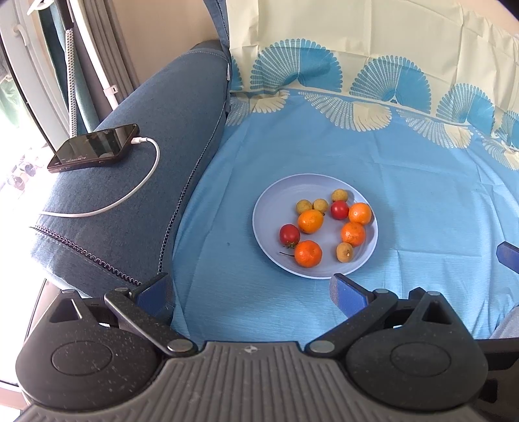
Q1. Find the true width of the small red tomato @ (289,233).
A1. 3.1 centimetres, roughly.

Q2. How far are the blue sheet @ (444,205) and the phone @ (105,147) from each other?
A2. 61.2 centimetres

Q3. If I'm looking through this camera, how far away is the pale blue plate?
A3. 39.6 centimetres or so.

